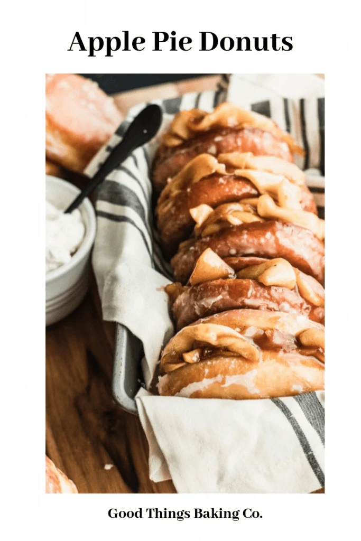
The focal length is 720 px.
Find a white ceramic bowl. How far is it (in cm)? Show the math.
Position in the image: (79, 264)
Opposite edges: (65, 316), (72, 184)
Size in pixels = sqrt((72 - 65)**2 + (316 - 184)**2) = 132 px
Real size ~ 7.5 cm
Depth = focal length * real size / size in pixels = 720 * 7.5 / 132 = 40.9 cm
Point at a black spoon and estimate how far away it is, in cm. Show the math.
Position in the image: (124, 148)
Opposite edges: (66, 212), (159, 107)
Size in pixels = sqrt((159 - 66)**2 + (212 - 107)**2) = 140 px
Real size ~ 8.5 cm
Depth = focal length * real size / size in pixels = 720 * 8.5 / 140 = 43.7 cm
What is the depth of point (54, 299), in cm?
40.0
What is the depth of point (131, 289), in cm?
36.4
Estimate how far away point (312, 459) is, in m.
0.315
